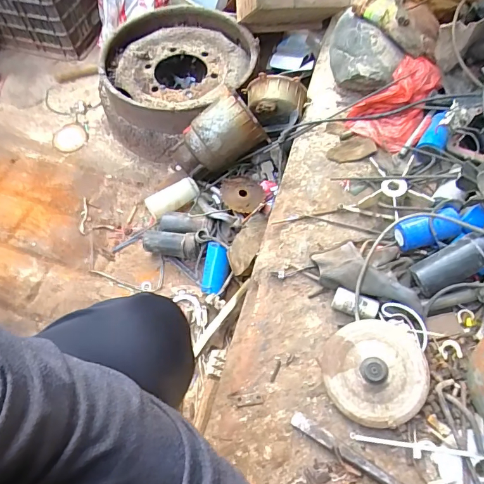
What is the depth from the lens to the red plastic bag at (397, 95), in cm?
80.5
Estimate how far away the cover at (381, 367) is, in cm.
57.0
